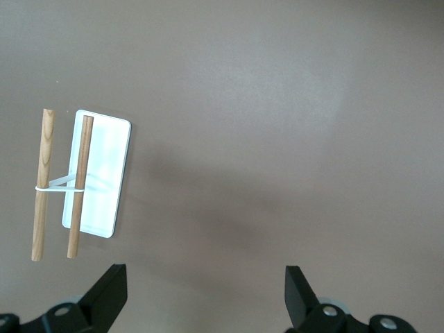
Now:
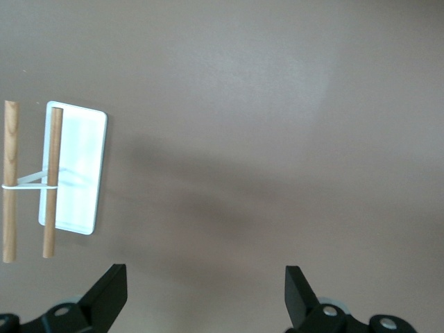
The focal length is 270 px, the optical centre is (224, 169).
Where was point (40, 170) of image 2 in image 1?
[66, 174]
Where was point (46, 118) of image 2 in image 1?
[74, 126]
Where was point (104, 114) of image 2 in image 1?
[128, 122]
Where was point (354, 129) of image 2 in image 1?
[368, 142]
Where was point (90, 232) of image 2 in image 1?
[109, 235]
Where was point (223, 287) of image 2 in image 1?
[236, 294]
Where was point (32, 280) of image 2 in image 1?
[53, 280]
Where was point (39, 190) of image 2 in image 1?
[64, 193]
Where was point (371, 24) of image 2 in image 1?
[386, 42]
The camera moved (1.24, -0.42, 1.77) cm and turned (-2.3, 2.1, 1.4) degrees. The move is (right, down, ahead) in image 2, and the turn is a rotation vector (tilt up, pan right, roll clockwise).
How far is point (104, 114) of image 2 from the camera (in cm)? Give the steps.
Match in image 1: (128, 122)
Lens distortion: small
Without the rotation = (128, 122) rotated by (2.3, -2.1, -1.4) degrees = (115, 113)
Shift in x = 115 - 104 = 11 px
Pixels from centre = 115 - 224 = -109 px
Depth = (focal length * move right - pixels from centre * move ahead) / shift = (270 * 1.24 - (-109) * 1.77) / 11 = (334.8 - (-192.93)) / 11 = 527.73 / 11 = 48.0 cm
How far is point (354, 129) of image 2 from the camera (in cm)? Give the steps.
Match in image 1: (368, 142)
Lens distortion: small
Without the rotation = (368, 142) rotated by (2.3, -2.1, -1.4) degrees = (355, 128)
Shift in x = 355 - 354 = 1 px, too small to triangulate
Estimated depth ~ 46.6 cm
